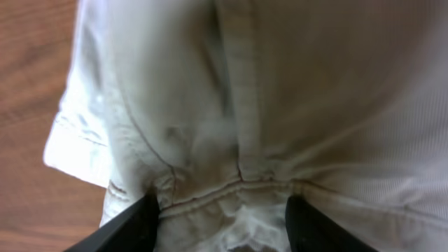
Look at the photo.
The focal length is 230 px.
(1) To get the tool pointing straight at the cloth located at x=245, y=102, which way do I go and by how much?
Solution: right 11 mm / up 36 mm
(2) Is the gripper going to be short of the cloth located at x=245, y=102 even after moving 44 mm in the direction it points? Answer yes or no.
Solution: no
